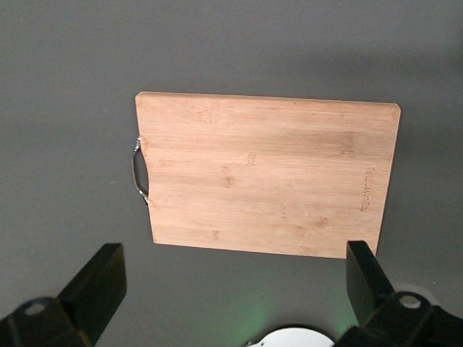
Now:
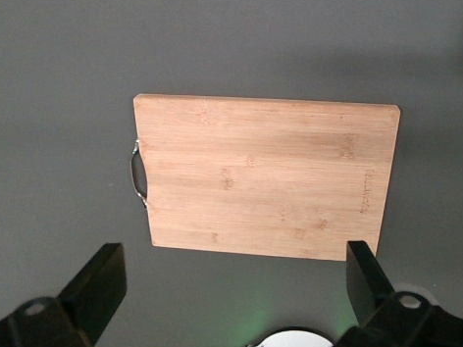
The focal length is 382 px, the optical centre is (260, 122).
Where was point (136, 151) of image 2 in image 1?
[138, 149]
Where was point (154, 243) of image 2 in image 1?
[155, 240]
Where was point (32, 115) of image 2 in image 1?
[35, 112]
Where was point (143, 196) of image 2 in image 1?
[145, 194]
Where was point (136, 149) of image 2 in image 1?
[138, 147]
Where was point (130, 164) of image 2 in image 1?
[132, 161]
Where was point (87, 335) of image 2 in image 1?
on the gripper
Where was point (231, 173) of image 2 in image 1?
[233, 170]
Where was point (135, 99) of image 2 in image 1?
[137, 97]
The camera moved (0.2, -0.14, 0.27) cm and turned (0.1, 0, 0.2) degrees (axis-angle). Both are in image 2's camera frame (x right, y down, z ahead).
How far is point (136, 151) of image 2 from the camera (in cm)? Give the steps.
Match in image 1: (138, 149)
Lens distortion: small
With the camera's turn undone = (138, 149) rotated by (-0.1, 0, -0.2) degrees = (138, 150)
Disparity in x = 138 − 136 = 2 px, too small to triangulate
Estimated depth ≈ 52.0 cm
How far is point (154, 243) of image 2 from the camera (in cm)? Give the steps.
Match in image 1: (155, 240)
Lens distortion: small
With the camera's turn undone = (155, 240) rotated by (-0.1, 0, -0.2) degrees = (155, 241)
Disparity in y = 241 − 243 = -2 px, too small to triangulate
Estimated depth ≈ 56.8 cm
